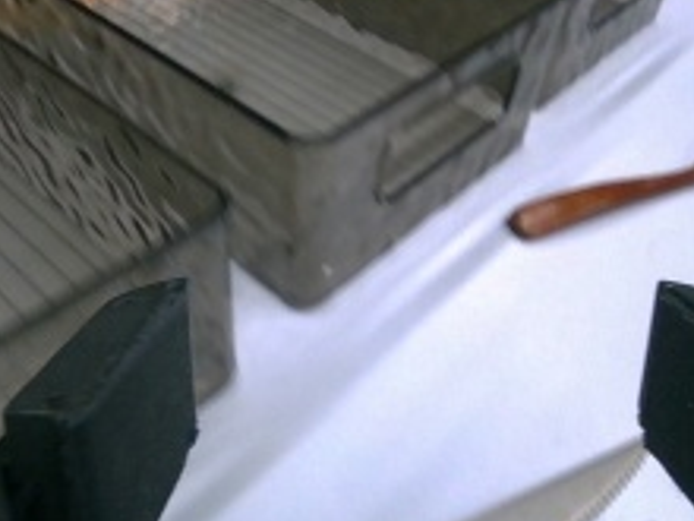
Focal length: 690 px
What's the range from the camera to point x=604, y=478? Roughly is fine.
about 21cm
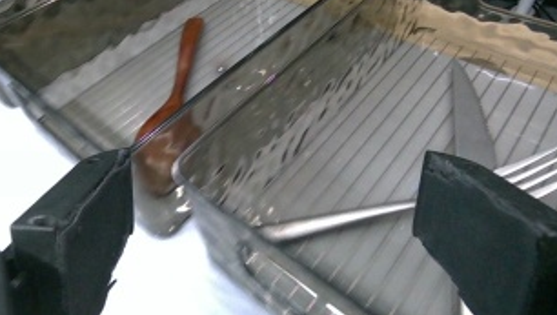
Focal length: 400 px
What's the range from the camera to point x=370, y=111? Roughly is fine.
about 27cm
